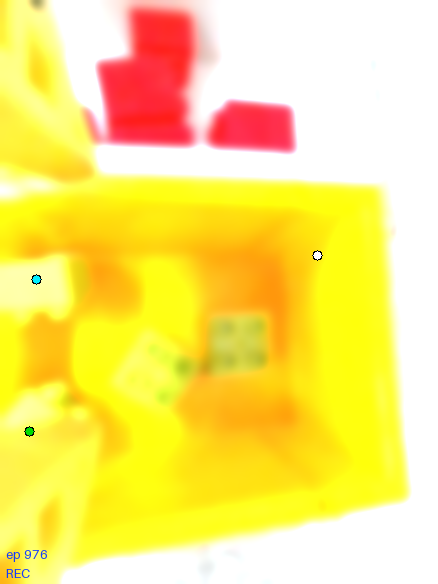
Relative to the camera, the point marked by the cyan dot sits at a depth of 5.7 in.
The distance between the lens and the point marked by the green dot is 3.4 in.
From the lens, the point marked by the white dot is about 6.6 in away.
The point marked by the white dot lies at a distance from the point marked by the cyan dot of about 4.8 in.
